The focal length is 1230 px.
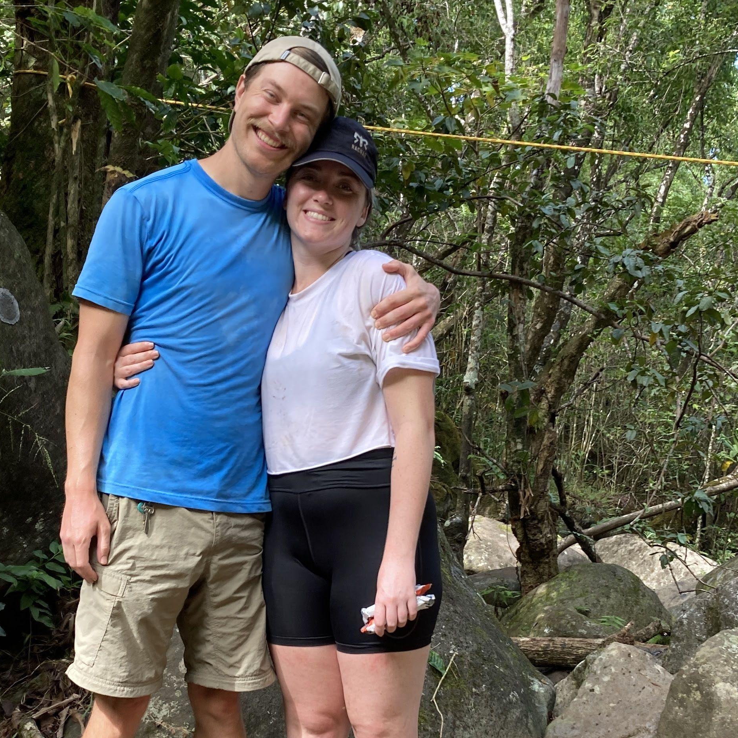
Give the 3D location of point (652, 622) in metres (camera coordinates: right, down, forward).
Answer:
(1.53, 1.37, 6.58)

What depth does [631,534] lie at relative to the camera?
10092mm

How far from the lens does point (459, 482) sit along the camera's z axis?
7168 mm

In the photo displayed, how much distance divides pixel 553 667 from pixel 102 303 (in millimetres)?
4014

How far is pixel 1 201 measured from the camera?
199 inches

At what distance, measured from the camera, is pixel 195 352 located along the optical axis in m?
2.68

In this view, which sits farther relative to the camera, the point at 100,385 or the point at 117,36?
the point at 117,36

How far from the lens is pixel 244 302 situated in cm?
272

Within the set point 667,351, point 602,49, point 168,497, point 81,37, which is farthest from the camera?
point 602,49

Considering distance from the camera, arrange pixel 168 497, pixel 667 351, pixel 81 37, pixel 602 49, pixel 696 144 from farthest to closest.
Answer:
1. pixel 696 144
2. pixel 602 49
3. pixel 667 351
4. pixel 81 37
5. pixel 168 497

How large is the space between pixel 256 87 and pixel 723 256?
6.23m

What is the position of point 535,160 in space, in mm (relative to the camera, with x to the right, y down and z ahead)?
(756, -940, 5759)

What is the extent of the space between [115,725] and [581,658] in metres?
3.66

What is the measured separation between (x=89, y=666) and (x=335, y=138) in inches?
50.2

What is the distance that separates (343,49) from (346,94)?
22 centimetres

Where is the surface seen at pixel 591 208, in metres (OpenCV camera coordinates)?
(1.04, -0.74, 5.92)

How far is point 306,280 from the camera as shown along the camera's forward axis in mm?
2804

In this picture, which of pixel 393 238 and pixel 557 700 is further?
pixel 393 238

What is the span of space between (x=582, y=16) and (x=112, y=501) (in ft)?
39.3

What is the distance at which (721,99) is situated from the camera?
17.9 meters

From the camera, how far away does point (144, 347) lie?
8.82ft

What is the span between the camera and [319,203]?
2738mm

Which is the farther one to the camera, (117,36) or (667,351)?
(667,351)
